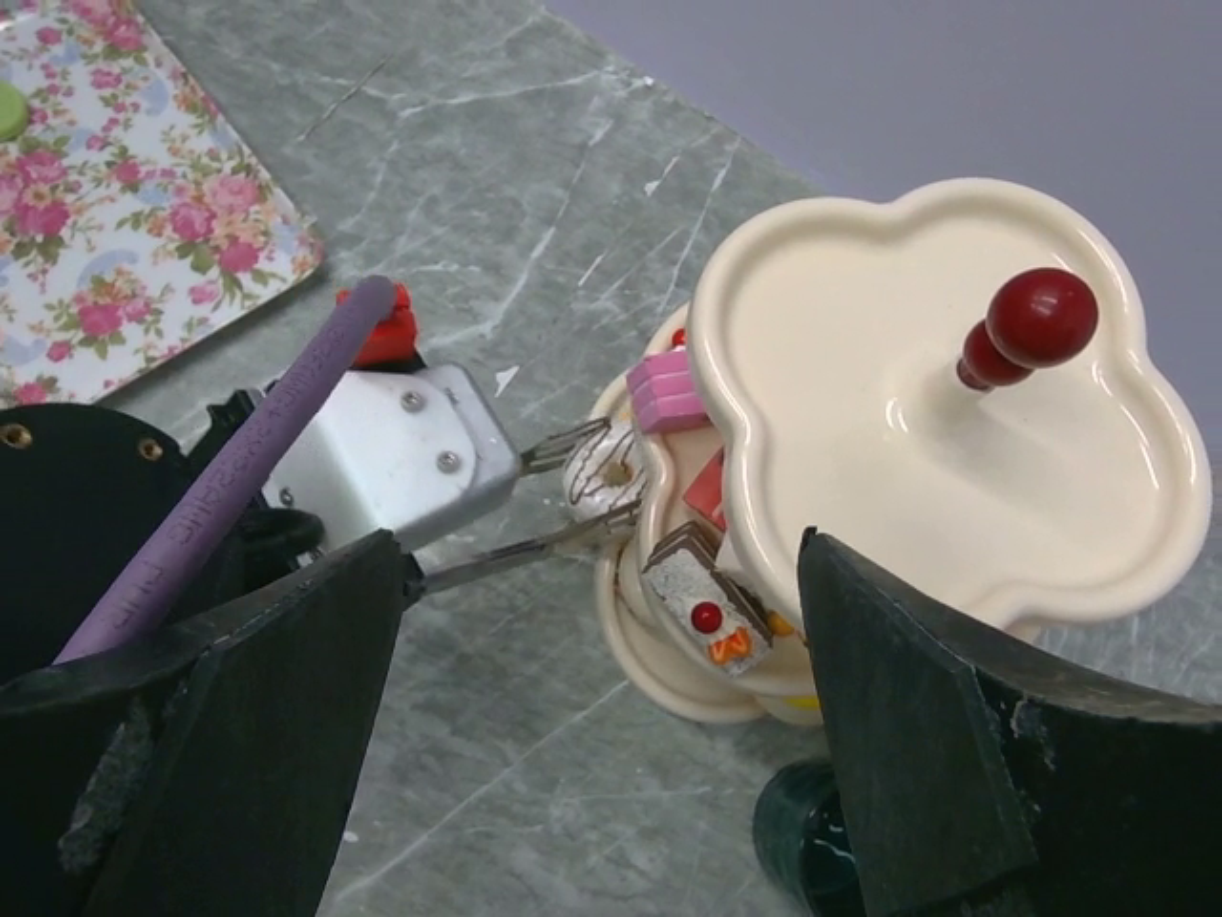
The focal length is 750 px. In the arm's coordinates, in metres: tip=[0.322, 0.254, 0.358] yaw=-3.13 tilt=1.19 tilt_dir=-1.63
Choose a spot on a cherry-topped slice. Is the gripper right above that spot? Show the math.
Cherry-topped slice: pixel (701, 595)
Where the gripper would land: (529, 647)
Gap right in the image: about 0.068 m
Gap up in the image: about 0.014 m
Image right, in the arm's axes = (cos(yaw), sin(yaw)) = (cos(-3.13), sin(-3.13)) = (-1.000, -0.012)
Image up, in the arm's axes = (-sin(yaw), cos(yaw)) = (0.012, -1.000)
Move = gap right * image right + gap up * image up = 0.068 * (-1.000, -0.012) + 0.014 * (0.012, -1.000) = (-0.068, -0.015) m
New position = tip + move = (0.322, 0.254) + (-0.068, -0.015) = (0.254, 0.239) m
Length of the move = sqrt((-0.068)^2 + (-0.015)^2) = 0.070 m
Lined up (within 0.02 m)? 0.070 >= 0.02, so no
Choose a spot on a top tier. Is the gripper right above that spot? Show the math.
Top tier: pixel (898, 423)
Where the gripper would land: (529, 647)
Gap right in the image: about 0.127 m
Gap up in the image: about 0.072 m
Image right, in the arm's axes = (cos(yaw), sin(yaw)) = (cos(-3.13), sin(-3.13)) = (-1.000, -0.012)
Image up, in the arm's axes = (-sin(yaw), cos(yaw)) = (0.012, -1.000)
Move = gap right * image right + gap up * image up = 0.127 * (-1.000, -0.012) + 0.072 * (0.012, -1.000) = (-0.126, -0.074) m
New position = tip + move = (0.322, 0.254) + (-0.126, -0.074) = (0.196, 0.180) m
Length of the move = sqrt((-0.126)^2 + (-0.074)^2) = 0.146 m
Lined up (within 0.02 m)? 0.146 >= 0.02, so no
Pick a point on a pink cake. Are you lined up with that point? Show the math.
Pink cake: pixel (667, 392)
Where the gripper would land: (529, 647)
Gap right in the image: about 0.053 m
Gap up in the image: about 0.108 m
Image right, in the arm's axes = (cos(yaw), sin(yaw)) = (cos(-3.13), sin(-3.13)) = (-1.000, -0.012)
Image up, in the arm's axes = (-sin(yaw), cos(yaw)) = (0.012, -1.000)
Move = gap right * image right + gap up * image up = 0.053 * (-1.000, -0.012) + 0.108 * (0.012, -1.000) = (-0.052, -0.109) m
New position = tip + move = (0.322, 0.254) + (-0.052, -0.109) = (0.270, 0.145) m
Length of the move = sqrt((-0.052)^2 + (-0.109)^2) = 0.121 m
Lined up (within 0.02 m)? 0.121 >= 0.02, so no
